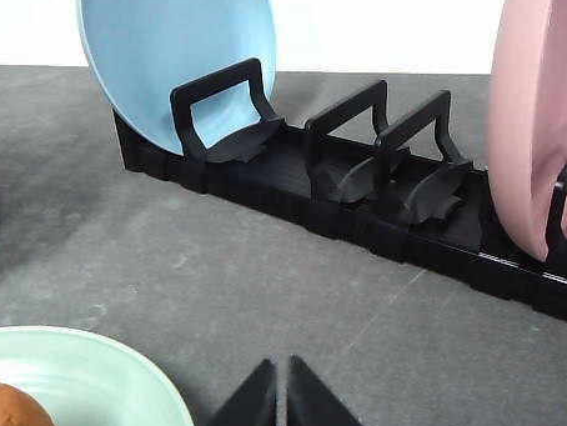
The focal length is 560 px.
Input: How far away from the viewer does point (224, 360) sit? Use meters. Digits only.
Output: 0.292
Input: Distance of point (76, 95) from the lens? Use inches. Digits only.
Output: 26.8
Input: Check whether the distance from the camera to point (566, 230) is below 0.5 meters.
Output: yes
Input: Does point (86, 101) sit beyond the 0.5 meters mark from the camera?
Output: yes
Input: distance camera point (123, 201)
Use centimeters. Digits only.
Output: 44.6
